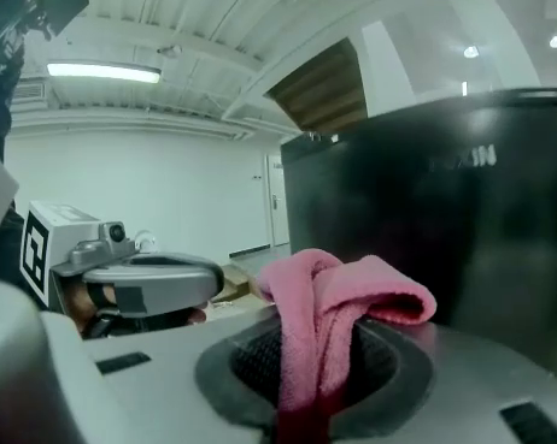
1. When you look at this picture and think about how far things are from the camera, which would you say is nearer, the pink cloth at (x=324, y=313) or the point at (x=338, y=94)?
The pink cloth at (x=324, y=313).
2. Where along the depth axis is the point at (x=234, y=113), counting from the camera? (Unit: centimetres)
Roughly 261 centimetres.
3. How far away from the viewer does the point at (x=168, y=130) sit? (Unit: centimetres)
Roughly 257 centimetres.
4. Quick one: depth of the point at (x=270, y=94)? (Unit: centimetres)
Roughly 221 centimetres.
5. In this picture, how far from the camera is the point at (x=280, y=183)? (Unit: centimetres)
Roughly 399 centimetres.
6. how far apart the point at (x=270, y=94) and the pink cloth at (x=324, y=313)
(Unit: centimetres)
Roughly 278 centimetres.
